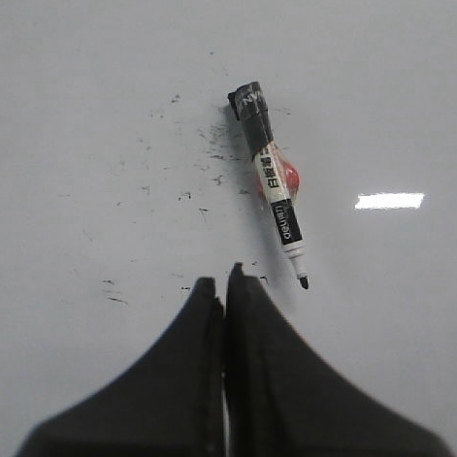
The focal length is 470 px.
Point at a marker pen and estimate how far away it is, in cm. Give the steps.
Position in the image: (277, 175)
Opposite edges: (244, 86), (303, 249)
Apparent span = √((303 - 244)² + (249 - 86)²) = 173 px
Physical span ≈ 11.3 cm
Depth = focal length × physical span / apparent span = 470 × 11.3 / 173 = 30.7 cm
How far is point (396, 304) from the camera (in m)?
0.33
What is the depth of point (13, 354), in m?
0.33
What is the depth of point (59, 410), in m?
0.32
